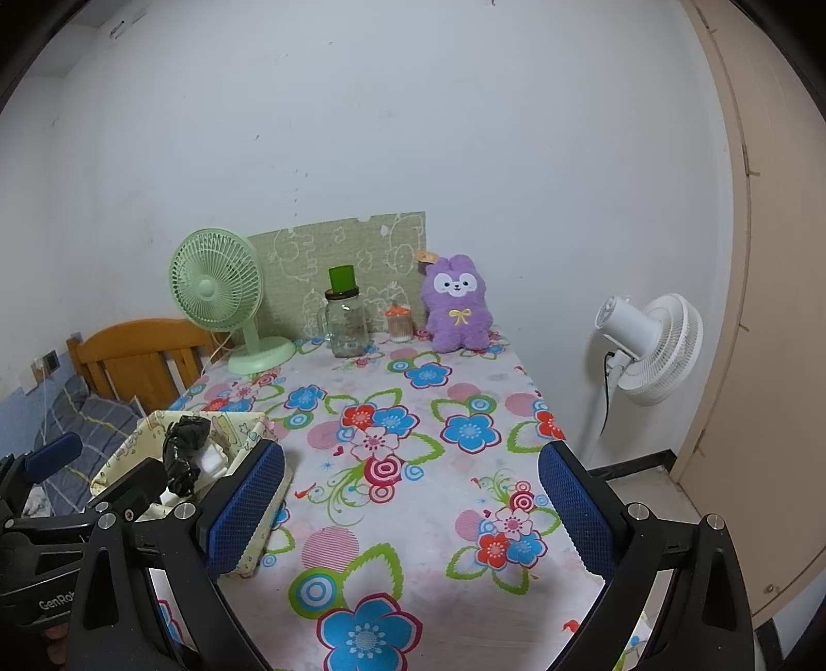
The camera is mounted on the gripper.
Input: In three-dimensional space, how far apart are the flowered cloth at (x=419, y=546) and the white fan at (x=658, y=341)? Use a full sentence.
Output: The 3D distance between the flowered cloth at (x=419, y=546) and the white fan at (x=658, y=341) comes to 67.1 centimetres.
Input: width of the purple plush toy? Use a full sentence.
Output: The span of the purple plush toy from edge to edge is 12.0 centimetres.
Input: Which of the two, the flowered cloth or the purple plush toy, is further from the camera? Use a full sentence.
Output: Ranking the flowered cloth and the purple plush toy by depth, the farther comes out as the purple plush toy.
